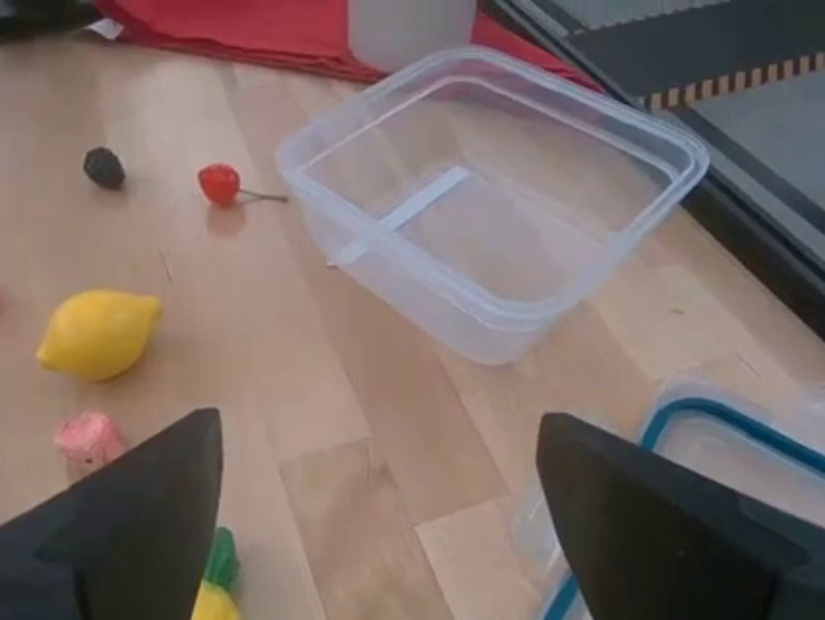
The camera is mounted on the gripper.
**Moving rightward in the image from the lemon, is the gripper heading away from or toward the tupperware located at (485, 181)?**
toward

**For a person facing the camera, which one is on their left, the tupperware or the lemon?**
the tupperware

